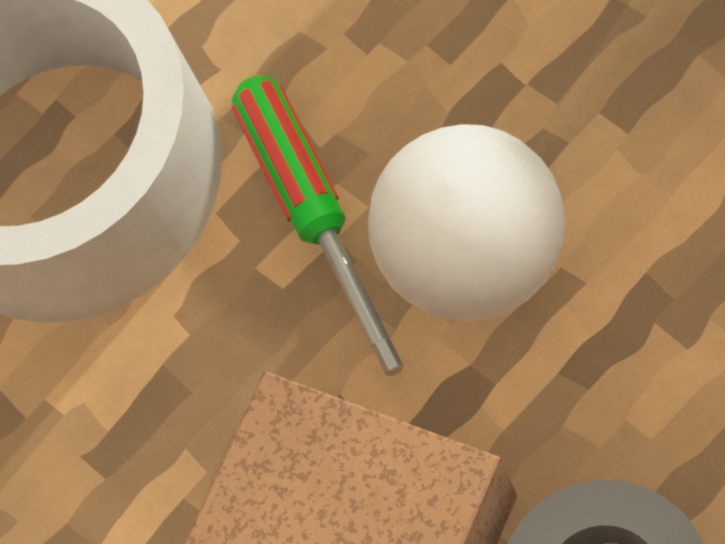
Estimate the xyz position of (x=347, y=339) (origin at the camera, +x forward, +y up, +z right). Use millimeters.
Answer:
(705, -20, -4)

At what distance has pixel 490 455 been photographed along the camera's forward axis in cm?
64.3

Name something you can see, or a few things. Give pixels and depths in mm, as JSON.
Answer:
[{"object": "screwdriver", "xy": [306, 195], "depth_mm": 708}]

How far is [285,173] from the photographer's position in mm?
711

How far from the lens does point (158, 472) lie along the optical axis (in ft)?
2.30

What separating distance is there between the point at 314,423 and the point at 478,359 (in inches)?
2.53

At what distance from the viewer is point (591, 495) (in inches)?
25.76

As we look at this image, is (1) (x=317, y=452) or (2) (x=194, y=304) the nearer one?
(1) (x=317, y=452)

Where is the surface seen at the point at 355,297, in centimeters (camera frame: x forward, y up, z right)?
(69.8, -0.8, -0.2)

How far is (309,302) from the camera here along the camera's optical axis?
71.2 cm

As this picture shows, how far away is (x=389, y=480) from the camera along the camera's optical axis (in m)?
0.65

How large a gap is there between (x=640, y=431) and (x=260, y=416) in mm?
110

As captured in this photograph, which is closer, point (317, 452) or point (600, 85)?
point (317, 452)

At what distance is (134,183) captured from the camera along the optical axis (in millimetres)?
683

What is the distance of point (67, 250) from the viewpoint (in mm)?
680

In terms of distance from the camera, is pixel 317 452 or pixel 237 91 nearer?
pixel 317 452

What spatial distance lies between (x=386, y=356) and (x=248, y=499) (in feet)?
0.22

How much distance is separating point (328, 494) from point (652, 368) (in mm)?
106
